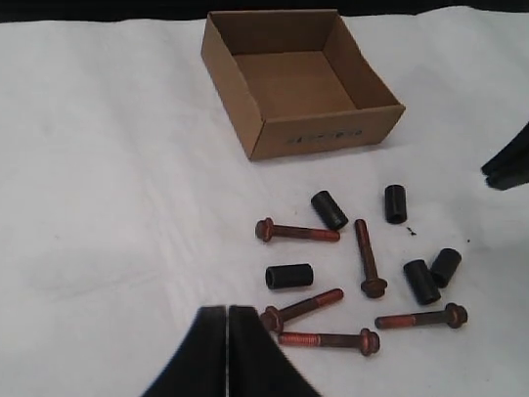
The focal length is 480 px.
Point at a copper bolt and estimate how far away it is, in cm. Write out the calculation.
Position in the image: (267, 229)
Edge pixels: (255, 230), (330, 230)
Apparent size = 330 - 255 = 75 px
True size ≈ 6.6 cm
Depth = focal length · true size / apparent size = 480 · 6.6 / 75 = 42.2 cm
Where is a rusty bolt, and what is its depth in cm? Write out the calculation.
Position in the image: (454, 315)
Edge pixels: (377, 316), (466, 315)
Apparent size = √((466 - 377)² + (316 - 315)²) = 89 px
True size ≈ 7.0 cm
Depth = focal length · true size / apparent size = 480 · 7.0 / 89 = 37.8 cm
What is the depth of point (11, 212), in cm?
37.2
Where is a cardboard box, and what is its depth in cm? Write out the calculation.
Position in the image: (297, 87)
Edge pixels: (217, 88), (370, 67)
Apparent size = √((370 - 217)² + (88 - 67)²) = 154 px
True size ≈ 15.7 cm
Depth = focal length · true size / apparent size = 480 · 15.7 / 154 = 48.9 cm
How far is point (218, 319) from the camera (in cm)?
10.6
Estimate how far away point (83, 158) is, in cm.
41.1
